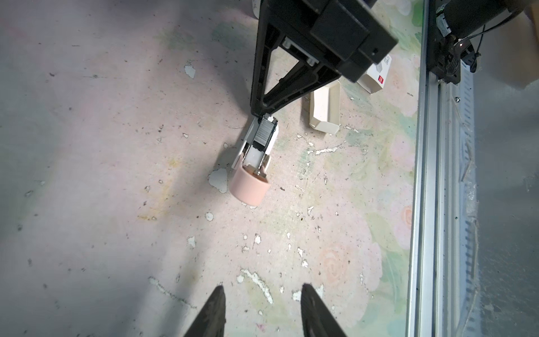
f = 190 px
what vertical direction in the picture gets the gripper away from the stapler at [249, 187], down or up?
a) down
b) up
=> a
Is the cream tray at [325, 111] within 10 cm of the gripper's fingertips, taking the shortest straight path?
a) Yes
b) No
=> b
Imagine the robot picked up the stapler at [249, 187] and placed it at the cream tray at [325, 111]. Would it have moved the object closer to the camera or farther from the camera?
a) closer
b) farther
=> b
